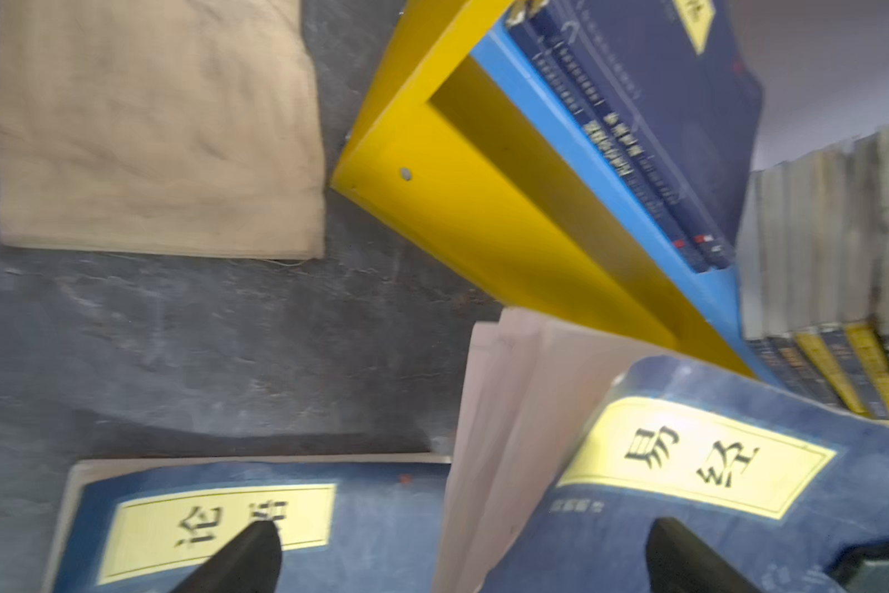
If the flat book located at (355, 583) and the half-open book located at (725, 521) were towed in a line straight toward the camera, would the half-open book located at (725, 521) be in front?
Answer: yes
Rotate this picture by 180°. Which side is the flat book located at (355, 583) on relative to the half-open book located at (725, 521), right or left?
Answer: right
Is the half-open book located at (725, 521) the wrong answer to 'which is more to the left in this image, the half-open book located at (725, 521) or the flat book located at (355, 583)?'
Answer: yes
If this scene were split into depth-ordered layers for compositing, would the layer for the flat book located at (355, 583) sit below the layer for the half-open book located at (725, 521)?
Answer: yes
